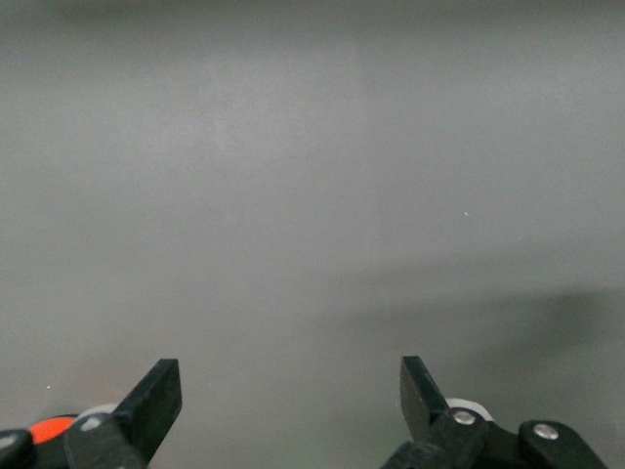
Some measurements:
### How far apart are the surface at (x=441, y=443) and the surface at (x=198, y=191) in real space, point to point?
20.5in or so.

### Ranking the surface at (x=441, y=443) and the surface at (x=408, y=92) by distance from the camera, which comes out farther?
The surface at (x=408, y=92) is the more distant one.

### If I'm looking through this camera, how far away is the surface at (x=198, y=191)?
Looks like 22.0in.

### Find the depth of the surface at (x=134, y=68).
20.9in from the camera.

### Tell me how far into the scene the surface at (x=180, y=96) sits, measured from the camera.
I'd estimate 21.1in.

